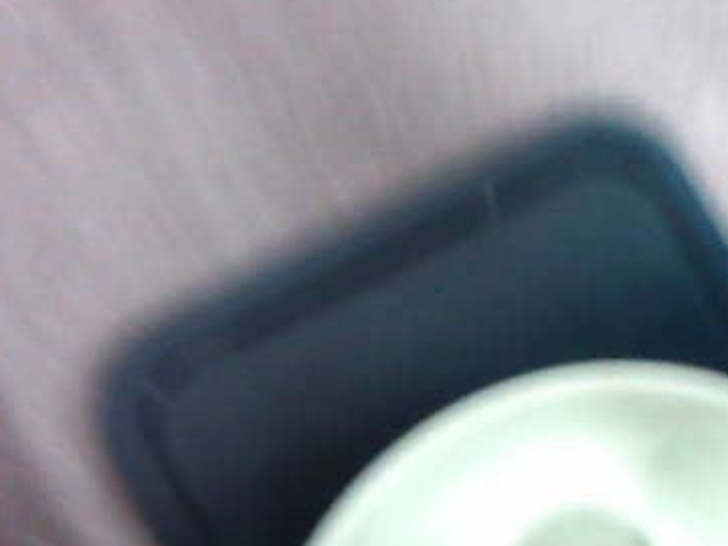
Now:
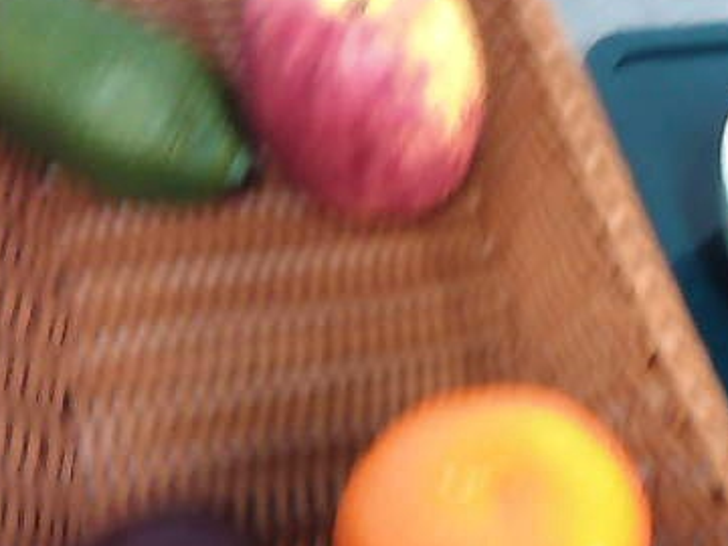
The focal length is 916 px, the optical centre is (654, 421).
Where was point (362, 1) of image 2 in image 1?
out of view
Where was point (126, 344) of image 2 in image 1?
out of view
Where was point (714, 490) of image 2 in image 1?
out of view
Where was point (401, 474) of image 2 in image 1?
out of view
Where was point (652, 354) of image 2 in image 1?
out of view
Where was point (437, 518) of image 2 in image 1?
out of view
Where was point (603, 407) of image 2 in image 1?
out of view
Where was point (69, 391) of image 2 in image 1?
out of view
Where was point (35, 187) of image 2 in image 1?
out of view
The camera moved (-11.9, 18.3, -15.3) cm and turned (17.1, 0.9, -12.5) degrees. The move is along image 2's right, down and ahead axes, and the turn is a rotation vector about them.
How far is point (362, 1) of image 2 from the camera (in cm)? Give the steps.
Match in image 1: out of view, so can't triangulate
Depth by eye ≈ 26.0 cm
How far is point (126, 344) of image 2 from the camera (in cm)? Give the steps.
Match in image 1: out of view, so can't triangulate
Depth by eye ≈ 27.2 cm
